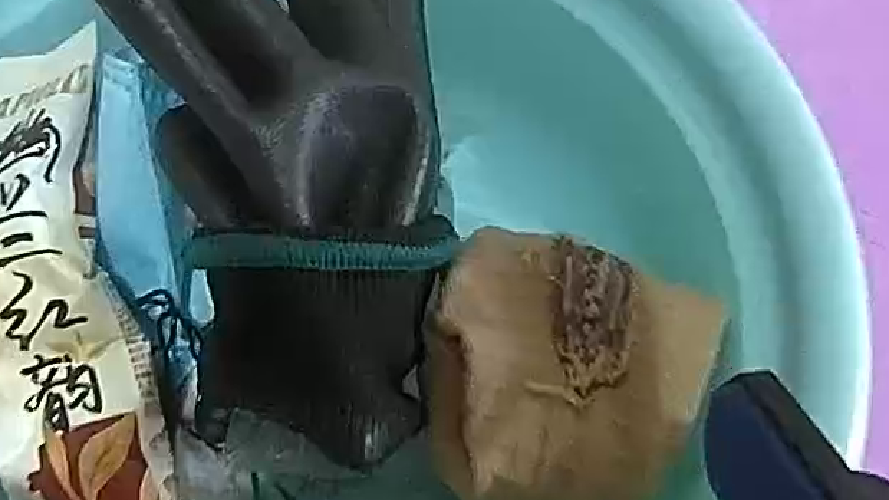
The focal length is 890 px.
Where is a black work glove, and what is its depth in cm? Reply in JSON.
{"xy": [296, 148], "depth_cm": 18.4}
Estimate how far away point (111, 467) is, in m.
0.197
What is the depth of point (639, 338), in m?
0.180
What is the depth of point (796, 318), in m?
0.159
